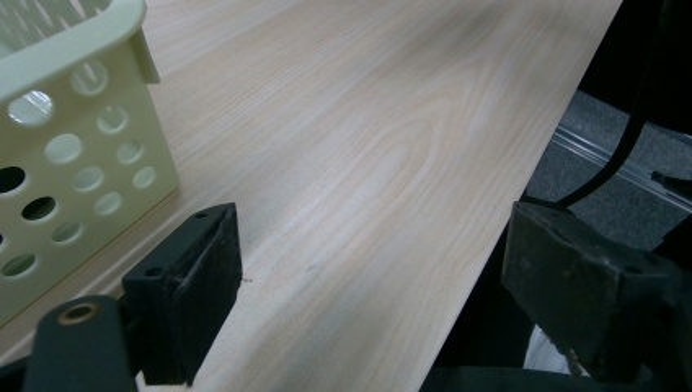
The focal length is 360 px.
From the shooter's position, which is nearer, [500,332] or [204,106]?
[204,106]

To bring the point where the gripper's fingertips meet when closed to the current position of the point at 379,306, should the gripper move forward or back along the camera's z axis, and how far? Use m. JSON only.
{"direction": "forward", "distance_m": 0.025}

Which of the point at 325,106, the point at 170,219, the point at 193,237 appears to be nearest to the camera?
the point at 193,237

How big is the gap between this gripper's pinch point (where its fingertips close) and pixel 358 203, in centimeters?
5.0

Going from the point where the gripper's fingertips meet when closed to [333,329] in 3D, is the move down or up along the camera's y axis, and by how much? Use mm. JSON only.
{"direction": "down", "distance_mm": 42}

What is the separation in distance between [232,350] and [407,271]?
0.073 m

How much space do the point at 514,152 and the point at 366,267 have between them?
0.112 m

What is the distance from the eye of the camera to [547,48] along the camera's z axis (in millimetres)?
263

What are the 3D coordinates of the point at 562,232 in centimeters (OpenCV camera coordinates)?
(4.7, 0.8, 7.6)

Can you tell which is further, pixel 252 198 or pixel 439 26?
pixel 439 26

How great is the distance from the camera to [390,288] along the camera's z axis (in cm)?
14.3

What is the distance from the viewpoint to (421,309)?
0.139 metres

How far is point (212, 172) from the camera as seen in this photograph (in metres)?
0.162

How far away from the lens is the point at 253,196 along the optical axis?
15.8cm

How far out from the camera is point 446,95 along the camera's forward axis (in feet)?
0.707

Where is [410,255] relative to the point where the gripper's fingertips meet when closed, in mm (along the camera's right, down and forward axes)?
(18, 18, 39)

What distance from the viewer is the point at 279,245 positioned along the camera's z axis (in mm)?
147

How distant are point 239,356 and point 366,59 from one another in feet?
0.600

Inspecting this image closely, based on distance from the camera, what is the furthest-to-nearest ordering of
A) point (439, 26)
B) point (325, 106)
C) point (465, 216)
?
point (439, 26) > point (325, 106) > point (465, 216)

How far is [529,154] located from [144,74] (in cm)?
18.7

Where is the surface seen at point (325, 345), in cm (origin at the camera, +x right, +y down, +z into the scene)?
(-0.7, 5.4, 12.8)

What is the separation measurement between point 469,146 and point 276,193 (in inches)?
4.23

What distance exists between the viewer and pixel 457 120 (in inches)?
8.04

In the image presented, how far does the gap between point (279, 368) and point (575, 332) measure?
0.300 ft

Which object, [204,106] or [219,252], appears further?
[204,106]

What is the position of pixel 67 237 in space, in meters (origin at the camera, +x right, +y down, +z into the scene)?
(-0.093, 0.014, 0.117)

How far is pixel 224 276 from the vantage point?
79 mm
